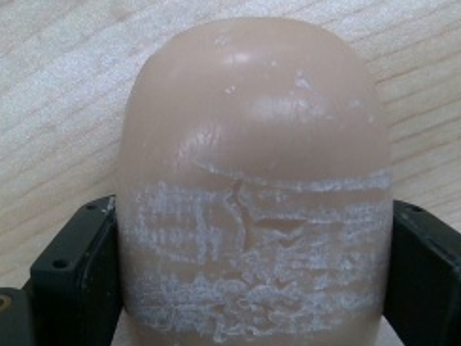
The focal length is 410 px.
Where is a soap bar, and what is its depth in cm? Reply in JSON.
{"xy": [254, 199], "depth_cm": 6.6}
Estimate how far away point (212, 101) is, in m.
0.07
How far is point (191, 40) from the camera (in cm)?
7.1
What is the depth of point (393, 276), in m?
0.08
